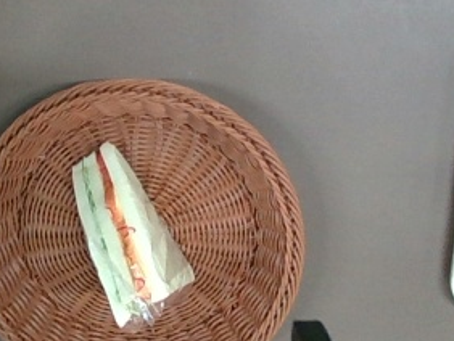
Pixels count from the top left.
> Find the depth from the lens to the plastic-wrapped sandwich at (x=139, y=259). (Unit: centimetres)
about 47.8 cm
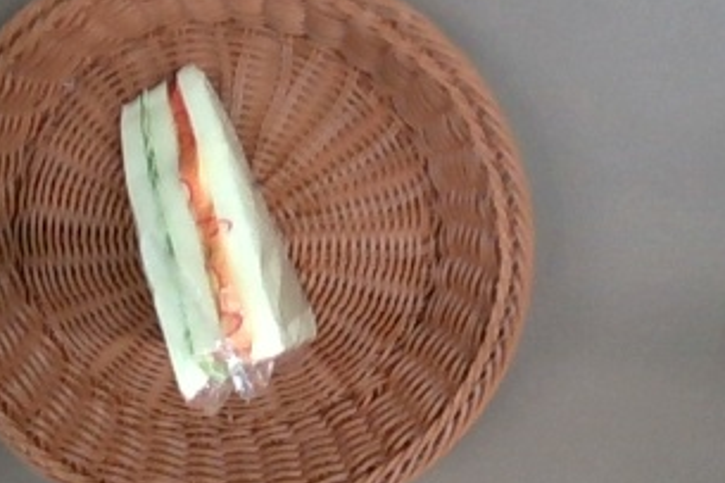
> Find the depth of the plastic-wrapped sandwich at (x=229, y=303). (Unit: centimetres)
about 37.5 cm
